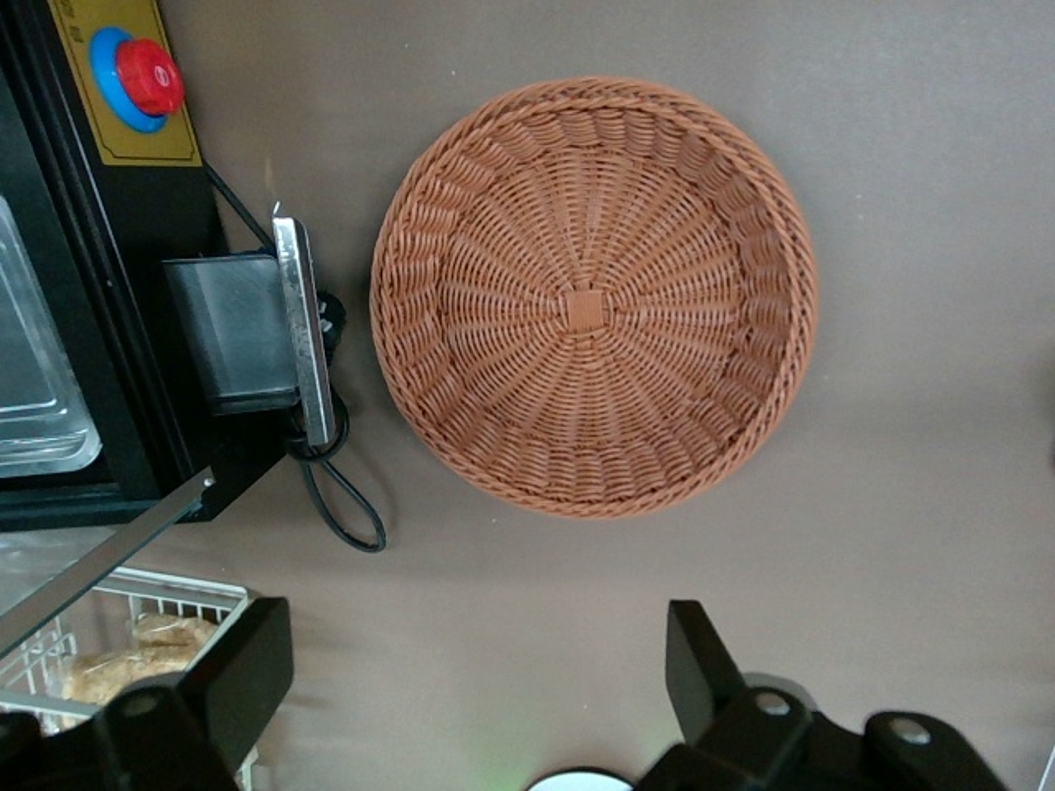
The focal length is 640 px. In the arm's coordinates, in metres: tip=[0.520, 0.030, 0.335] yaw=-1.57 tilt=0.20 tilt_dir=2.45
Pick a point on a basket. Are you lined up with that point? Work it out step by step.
Basket: at (595, 284)
Spot straight below the gripper: (569, 337)
Offset right in the picture: about 0.018 m
Offset up in the picture: about 0.039 m
Picture right, in the arm's axes = (cos(yaw), sin(yaw)) = (cos(-1.57), sin(-1.57)) = (0.001, -1.000)
Picture up, in the arm's axes = (-sin(yaw), cos(yaw)) = (1.000, 0.001)
Move = offset right * picture right + offset up * picture up = 0.018 * (0.001, -1.000) + 0.039 * (1.000, 0.001) = (0.039, -0.018) m
Goal = tip + move = (0.520, 0.030) + (0.039, -0.018) = (0.559, 0.012) m
Distance to move = sqrt(0.039^2 + (-0.018)^2) = 0.043 m
Lined up (within 0.02 m)? 0.043 >= 0.02, so no
